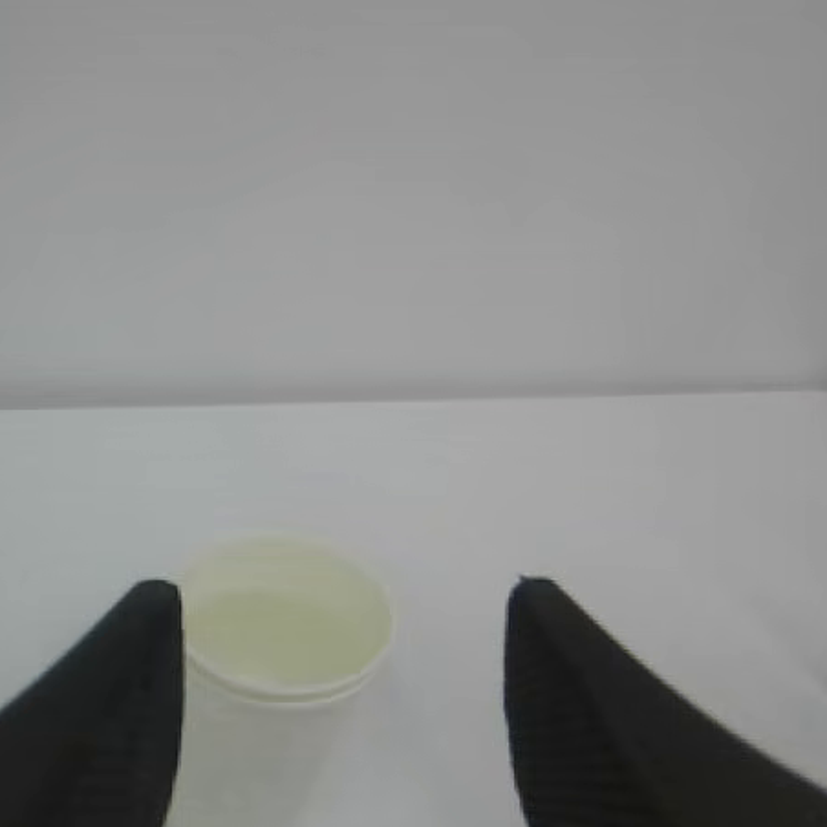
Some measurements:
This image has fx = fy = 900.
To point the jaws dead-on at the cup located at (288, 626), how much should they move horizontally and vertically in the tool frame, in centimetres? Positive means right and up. (-1.8, -11.0)
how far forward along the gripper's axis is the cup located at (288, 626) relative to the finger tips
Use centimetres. 16.3
